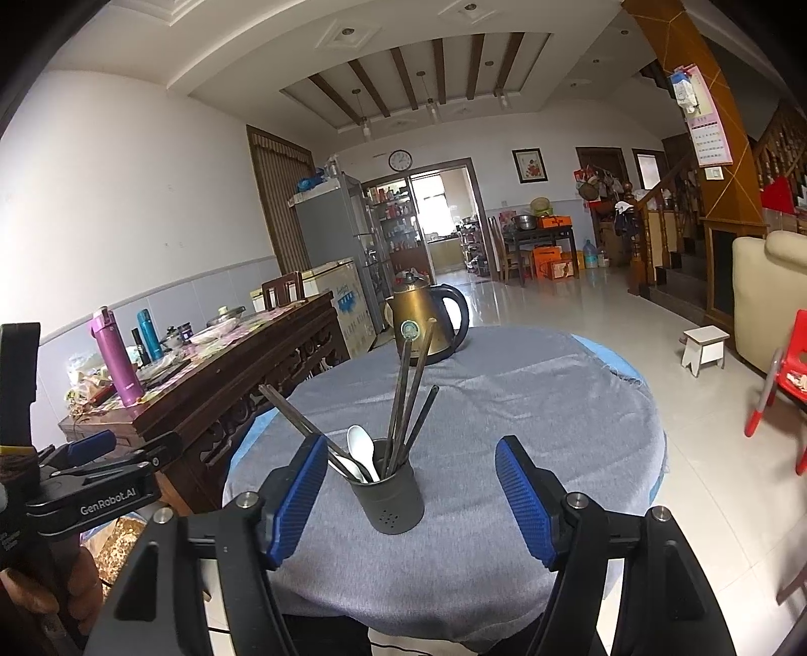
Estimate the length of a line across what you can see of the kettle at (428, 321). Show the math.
Actual size ≈ 22.4 cm
Edges: (387, 306), (465, 335)
Size in pixels = √((465 - 387)² + (335 - 306)²) = 83 px
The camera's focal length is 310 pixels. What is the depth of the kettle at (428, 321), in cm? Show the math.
Distance = focal length × actual size / size in pixels = 310 × 22.4 / 83 = 83.7 cm
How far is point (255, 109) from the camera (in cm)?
203.3
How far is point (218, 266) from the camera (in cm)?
184.3
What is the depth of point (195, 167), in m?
1.54
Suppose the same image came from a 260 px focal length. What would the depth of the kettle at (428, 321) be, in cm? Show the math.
Distance = focal length × actual size / size in pixels = 260 × 22.4 / 83 = 70.2 cm
